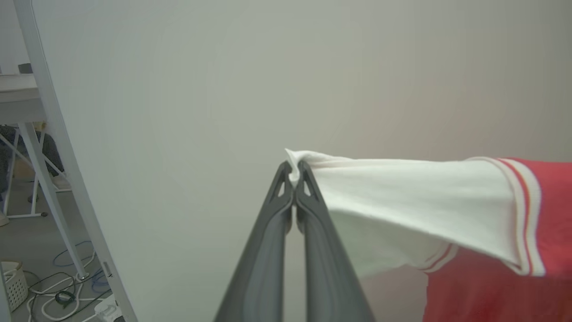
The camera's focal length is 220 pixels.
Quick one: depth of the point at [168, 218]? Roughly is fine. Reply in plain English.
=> Around 330 mm.
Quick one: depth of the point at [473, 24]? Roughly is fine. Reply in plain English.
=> Around 251 mm.
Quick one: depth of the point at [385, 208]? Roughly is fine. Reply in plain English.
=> Around 107 mm.
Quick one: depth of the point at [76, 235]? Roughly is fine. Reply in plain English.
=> Around 1197 mm.
